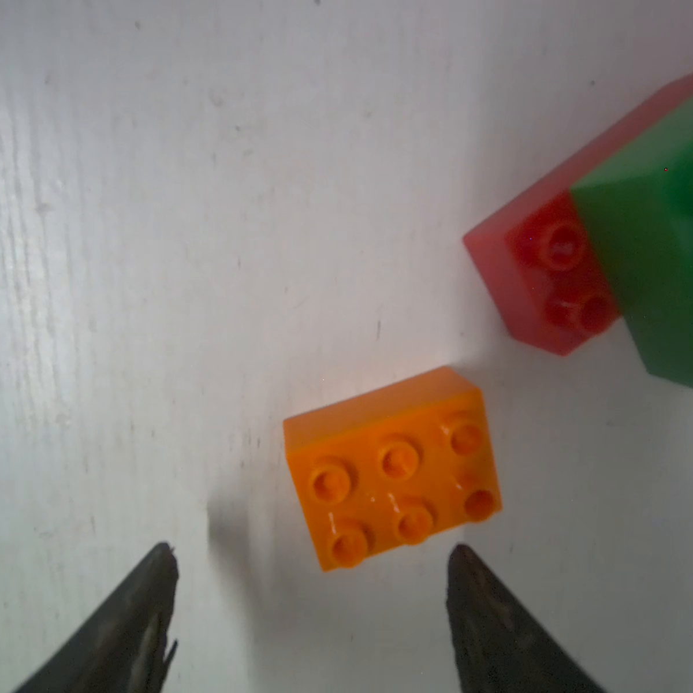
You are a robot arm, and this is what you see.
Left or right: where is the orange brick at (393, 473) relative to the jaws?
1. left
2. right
2. right
